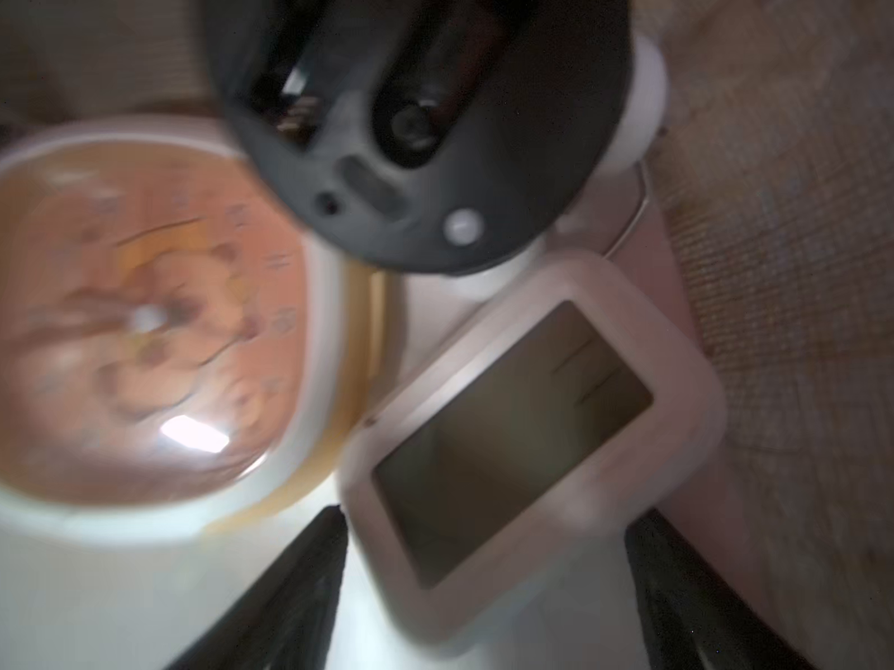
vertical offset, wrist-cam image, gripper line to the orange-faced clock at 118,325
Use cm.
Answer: 4.7 cm up
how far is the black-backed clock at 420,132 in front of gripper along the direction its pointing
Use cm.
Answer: 0.9 cm
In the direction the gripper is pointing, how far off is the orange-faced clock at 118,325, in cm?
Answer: 1.8 cm
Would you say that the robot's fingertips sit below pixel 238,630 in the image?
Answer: no
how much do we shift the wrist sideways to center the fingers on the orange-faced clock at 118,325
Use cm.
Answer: 8.6 cm to the left
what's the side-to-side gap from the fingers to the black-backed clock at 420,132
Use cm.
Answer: 1.0 cm to the left
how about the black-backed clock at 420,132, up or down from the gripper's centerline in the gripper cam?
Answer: up
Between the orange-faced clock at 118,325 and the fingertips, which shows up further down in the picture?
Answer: the fingertips
